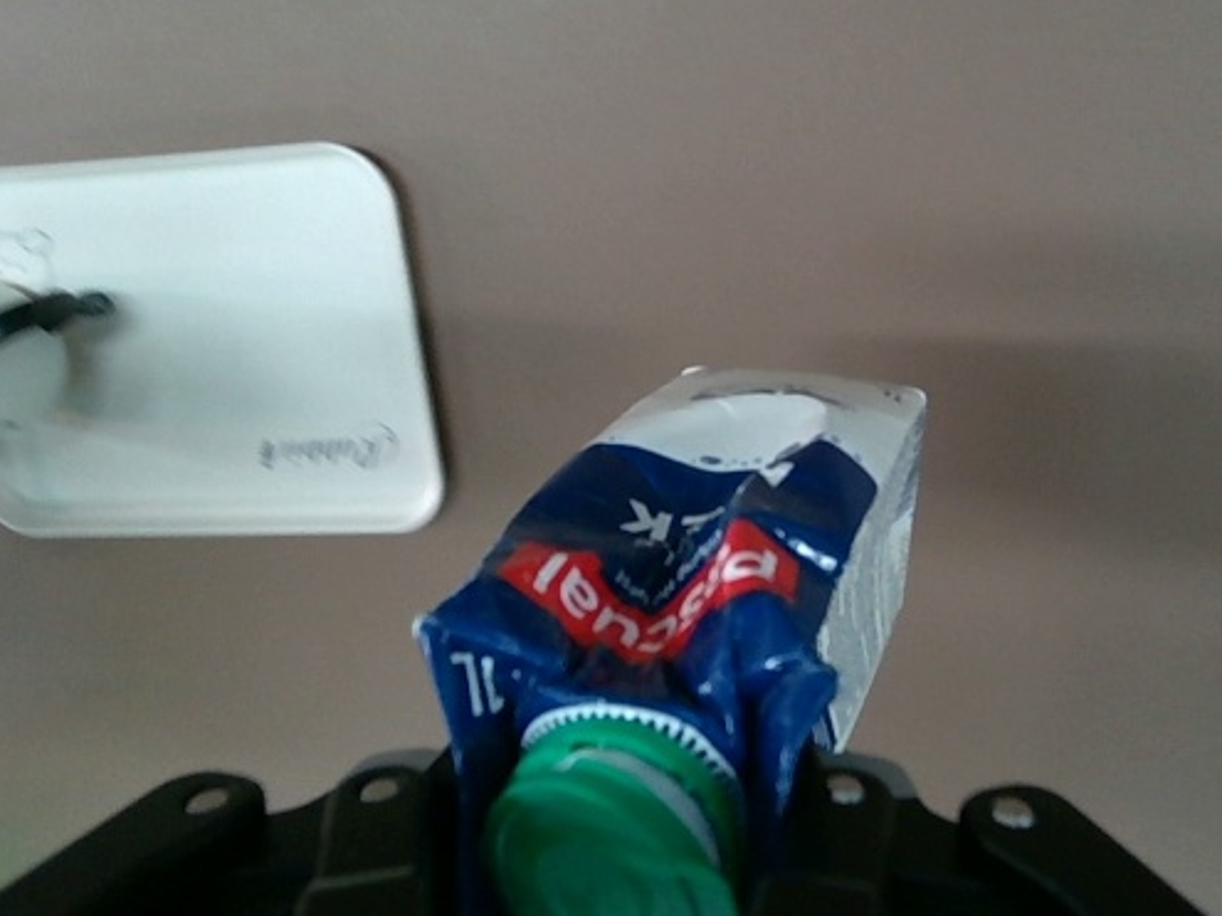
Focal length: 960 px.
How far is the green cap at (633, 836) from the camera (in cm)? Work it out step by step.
Physical span: about 3.0 cm
Opposite edges: (482, 836), (736, 836)
Apparent span = 736 - 482 = 254 px
Distance from the camera = focal length * physical span / apparent span = 960 * 3.0 / 254 = 11.3 cm
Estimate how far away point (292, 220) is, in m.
0.51
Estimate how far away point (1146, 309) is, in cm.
46.7
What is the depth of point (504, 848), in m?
0.11
